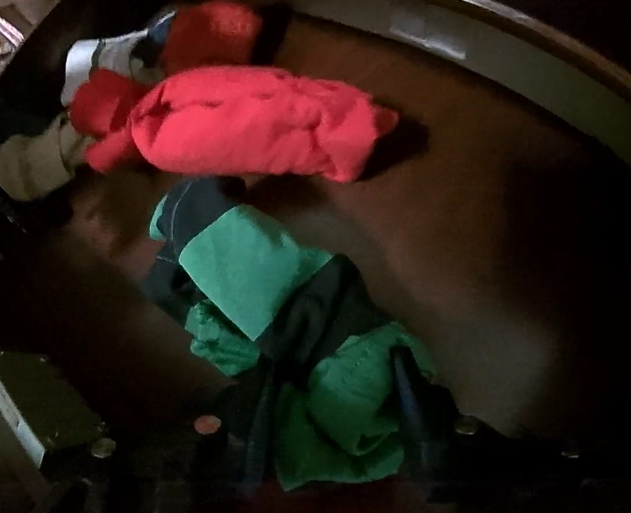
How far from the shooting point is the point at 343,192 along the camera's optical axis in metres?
0.165

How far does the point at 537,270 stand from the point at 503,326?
0.032 meters

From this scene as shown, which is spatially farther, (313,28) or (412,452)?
(313,28)

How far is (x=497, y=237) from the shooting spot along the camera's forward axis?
0.149m

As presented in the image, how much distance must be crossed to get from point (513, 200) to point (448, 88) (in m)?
0.069

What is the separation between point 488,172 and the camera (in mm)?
156

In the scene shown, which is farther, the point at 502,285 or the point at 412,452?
the point at 502,285

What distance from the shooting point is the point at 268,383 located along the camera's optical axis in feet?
0.319

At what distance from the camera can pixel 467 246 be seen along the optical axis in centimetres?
15.0

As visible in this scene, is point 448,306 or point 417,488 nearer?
point 417,488

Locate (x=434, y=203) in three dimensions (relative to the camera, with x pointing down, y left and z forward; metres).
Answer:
(-0.025, -0.055, 0.157)

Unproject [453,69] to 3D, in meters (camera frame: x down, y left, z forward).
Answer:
(-0.104, -0.075, 0.168)

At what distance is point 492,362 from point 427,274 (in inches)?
1.93

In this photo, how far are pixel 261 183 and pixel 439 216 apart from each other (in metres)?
0.086

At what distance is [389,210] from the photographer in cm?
16.0

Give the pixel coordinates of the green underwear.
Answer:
(271, 272)

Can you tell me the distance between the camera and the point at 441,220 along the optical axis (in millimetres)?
155

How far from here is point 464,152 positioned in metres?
0.159
